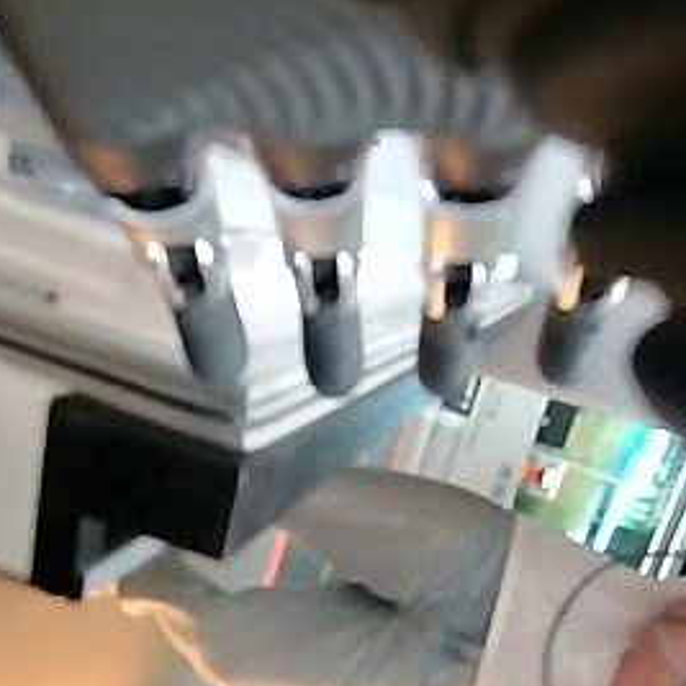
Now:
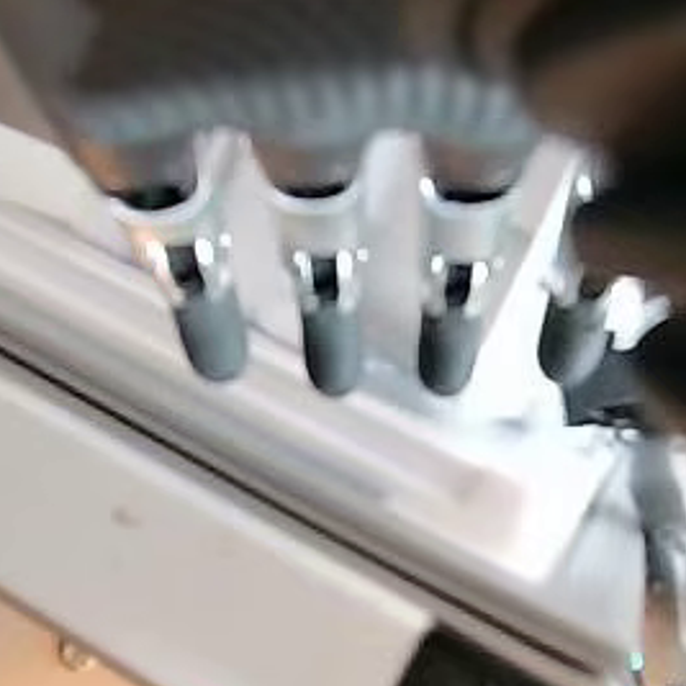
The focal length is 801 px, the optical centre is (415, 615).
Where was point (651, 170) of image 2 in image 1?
on the gripper
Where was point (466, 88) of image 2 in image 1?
on the gripper
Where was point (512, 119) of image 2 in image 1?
on the gripper
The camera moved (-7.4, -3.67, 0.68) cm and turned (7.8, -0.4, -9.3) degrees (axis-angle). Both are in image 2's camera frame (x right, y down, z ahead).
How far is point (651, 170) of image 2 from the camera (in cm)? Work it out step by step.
Same point in image 1: it moves with the camera, so can't triangulate
Depth by eye ≈ 6.1 cm
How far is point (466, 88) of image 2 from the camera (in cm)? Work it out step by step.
Same point in image 1: it moves with the camera, so can't triangulate
Depth by eye ≈ 6.9 cm
